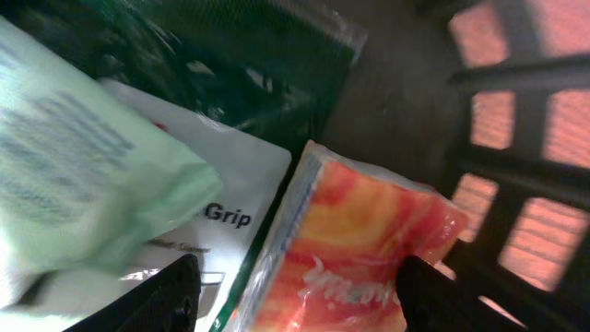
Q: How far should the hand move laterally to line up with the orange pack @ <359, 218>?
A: Should be 1.7 cm right.
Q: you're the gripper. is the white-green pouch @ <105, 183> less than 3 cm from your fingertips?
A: Nope.
